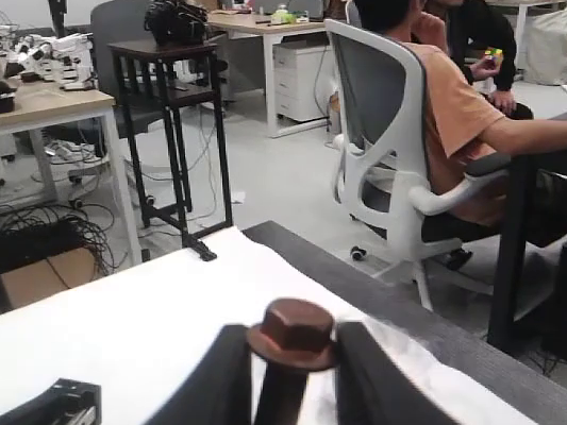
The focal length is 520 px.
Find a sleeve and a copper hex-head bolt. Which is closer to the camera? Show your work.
Sleeve: pixel (463, 113), depth ≈ 125.4 cm
Copper hex-head bolt: pixel (293, 338), depth ≈ 10.5 cm
Depths: 10.5 < 125.4
Closer: copper hex-head bolt
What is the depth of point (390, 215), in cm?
147.8
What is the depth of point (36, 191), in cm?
286.8
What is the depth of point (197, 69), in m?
2.31
